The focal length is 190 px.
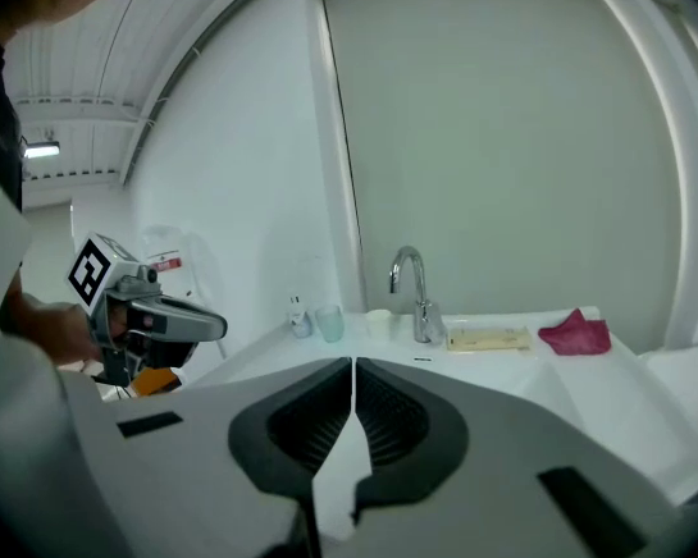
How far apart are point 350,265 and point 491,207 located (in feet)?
1.729

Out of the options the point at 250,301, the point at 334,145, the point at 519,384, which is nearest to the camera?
the point at 519,384

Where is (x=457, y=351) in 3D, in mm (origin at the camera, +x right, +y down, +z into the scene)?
(261, 179, 416)

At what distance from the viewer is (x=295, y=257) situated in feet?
2.218

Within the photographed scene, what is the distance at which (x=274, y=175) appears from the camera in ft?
2.068

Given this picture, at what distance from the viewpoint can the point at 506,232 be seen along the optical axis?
508 millimetres

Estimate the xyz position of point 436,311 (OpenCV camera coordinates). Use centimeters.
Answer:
(19.4, 7.5, 40.6)

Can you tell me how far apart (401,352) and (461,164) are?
609 mm

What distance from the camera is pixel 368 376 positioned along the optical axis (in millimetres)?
93

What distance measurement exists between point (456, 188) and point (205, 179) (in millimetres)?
1209

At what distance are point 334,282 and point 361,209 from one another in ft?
0.973

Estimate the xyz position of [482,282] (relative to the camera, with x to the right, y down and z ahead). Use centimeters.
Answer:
(45.6, 1.6, 58.0)

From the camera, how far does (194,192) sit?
36.41 inches

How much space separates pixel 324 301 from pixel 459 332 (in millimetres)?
432

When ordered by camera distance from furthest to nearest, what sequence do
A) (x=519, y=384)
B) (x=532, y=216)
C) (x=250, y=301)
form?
(x=250, y=301) → (x=532, y=216) → (x=519, y=384)

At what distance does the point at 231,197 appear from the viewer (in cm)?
76.7

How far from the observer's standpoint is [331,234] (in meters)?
0.592

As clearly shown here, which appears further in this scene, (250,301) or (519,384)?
(250,301)

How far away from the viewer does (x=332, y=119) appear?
59.6 cm

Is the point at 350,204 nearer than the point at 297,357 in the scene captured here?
No

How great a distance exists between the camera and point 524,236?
1.589 feet

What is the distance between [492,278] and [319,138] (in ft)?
2.435

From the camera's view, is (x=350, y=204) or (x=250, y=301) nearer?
(x=350, y=204)
